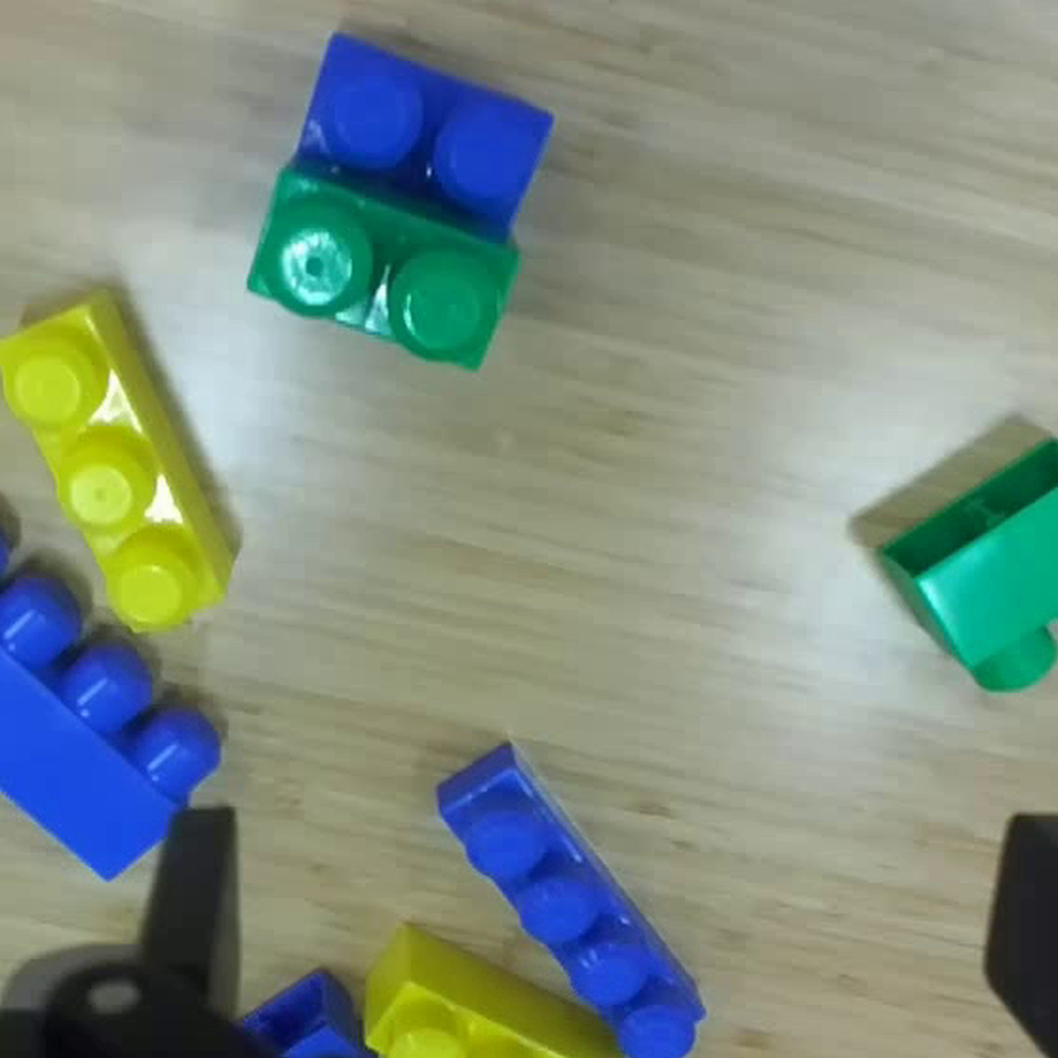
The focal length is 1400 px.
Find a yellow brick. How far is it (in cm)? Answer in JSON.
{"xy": [82, 392], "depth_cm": 38.3}
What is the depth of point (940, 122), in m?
0.41
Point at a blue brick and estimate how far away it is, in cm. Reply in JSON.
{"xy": [419, 136], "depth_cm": 36.2}
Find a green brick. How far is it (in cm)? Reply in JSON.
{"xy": [377, 269], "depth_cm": 34.0}
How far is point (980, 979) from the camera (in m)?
0.53
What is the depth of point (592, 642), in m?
0.47
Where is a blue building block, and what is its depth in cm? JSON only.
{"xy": [99, 758], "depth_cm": 45.1}
